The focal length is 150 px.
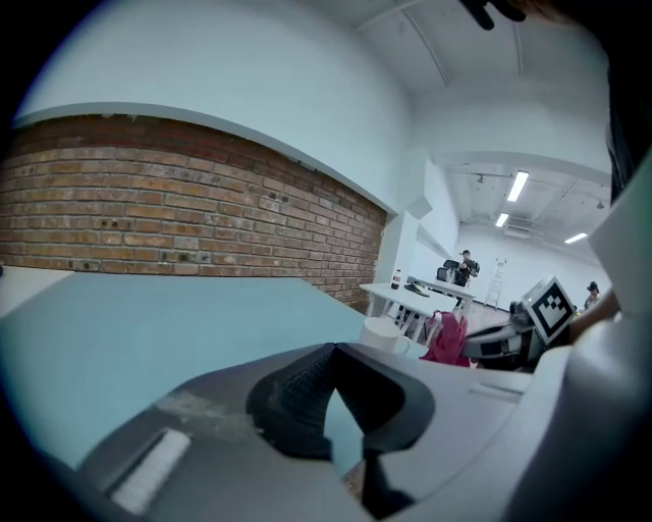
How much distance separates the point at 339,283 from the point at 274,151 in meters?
0.976

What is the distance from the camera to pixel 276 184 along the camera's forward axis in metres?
0.714

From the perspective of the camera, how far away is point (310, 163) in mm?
733

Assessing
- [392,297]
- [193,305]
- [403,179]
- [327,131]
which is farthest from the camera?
[403,179]

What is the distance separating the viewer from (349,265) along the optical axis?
1.229 metres

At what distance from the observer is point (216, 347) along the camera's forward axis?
0.251m

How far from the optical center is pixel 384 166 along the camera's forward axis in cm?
105.4

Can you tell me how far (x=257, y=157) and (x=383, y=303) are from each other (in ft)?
3.913

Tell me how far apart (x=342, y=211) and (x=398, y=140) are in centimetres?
95.2

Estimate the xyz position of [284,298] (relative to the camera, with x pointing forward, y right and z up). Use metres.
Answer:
(0.583, -0.173, -0.127)

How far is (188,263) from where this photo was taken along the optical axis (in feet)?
1.746

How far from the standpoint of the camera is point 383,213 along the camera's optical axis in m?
1.394

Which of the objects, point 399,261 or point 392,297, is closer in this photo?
point 392,297

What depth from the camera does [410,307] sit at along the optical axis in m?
0.776

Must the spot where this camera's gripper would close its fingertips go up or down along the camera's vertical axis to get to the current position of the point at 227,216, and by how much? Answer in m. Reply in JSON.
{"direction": "up", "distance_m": 0.276}

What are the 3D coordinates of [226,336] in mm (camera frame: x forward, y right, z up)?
(291, -230, -160)

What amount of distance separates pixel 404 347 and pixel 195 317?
1.864ft

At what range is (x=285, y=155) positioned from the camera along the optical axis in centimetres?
69.7

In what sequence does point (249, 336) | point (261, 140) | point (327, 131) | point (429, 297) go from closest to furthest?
point (249, 336), point (261, 140), point (327, 131), point (429, 297)

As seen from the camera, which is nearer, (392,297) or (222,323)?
(222,323)

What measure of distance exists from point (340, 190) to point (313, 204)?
0.259 metres

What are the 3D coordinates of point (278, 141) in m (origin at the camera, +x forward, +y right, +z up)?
(0.548, -0.220, 0.547)

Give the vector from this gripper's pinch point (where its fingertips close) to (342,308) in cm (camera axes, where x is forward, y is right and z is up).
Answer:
(48.3, 4.7, -11.5)

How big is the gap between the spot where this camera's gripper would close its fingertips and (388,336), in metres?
0.208

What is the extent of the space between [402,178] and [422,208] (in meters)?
0.346

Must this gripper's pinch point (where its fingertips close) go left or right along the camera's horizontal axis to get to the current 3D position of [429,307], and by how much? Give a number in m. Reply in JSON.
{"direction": "right", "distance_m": 0.586}

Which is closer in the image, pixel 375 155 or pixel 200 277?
pixel 200 277
